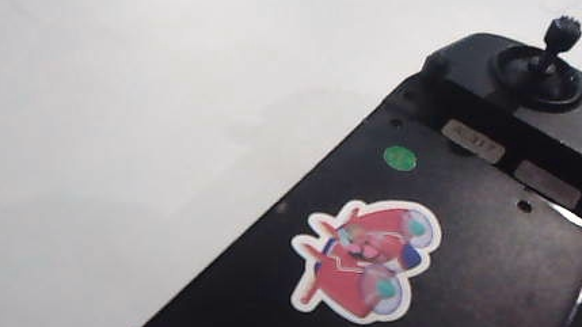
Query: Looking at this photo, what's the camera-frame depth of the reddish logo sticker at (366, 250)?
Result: around 0.167 meters
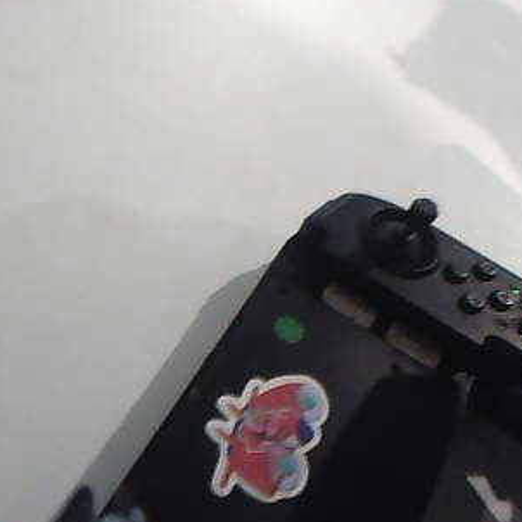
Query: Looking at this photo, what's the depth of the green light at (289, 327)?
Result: around 0.277 meters
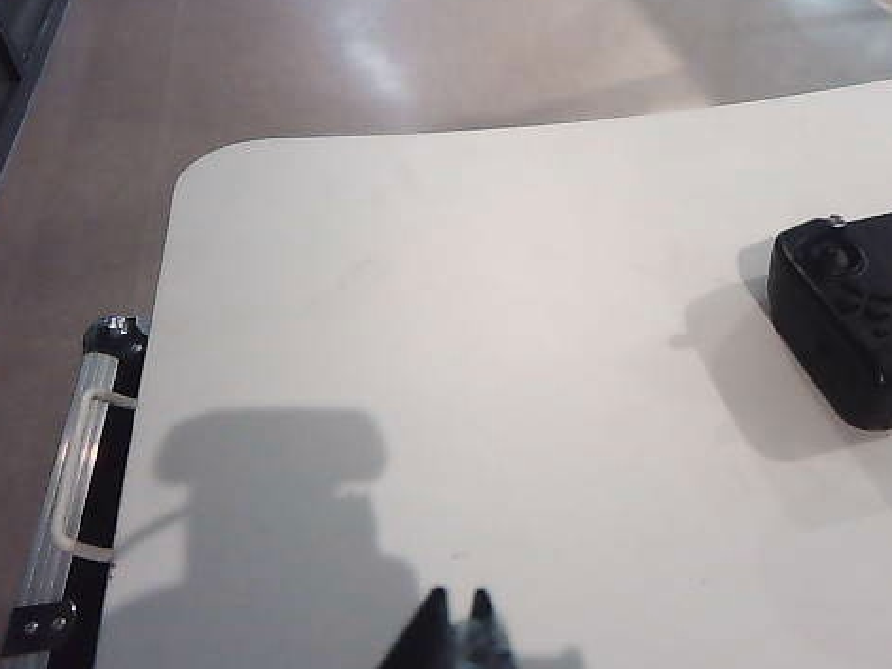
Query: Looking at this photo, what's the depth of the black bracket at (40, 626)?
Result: around 0.520 meters
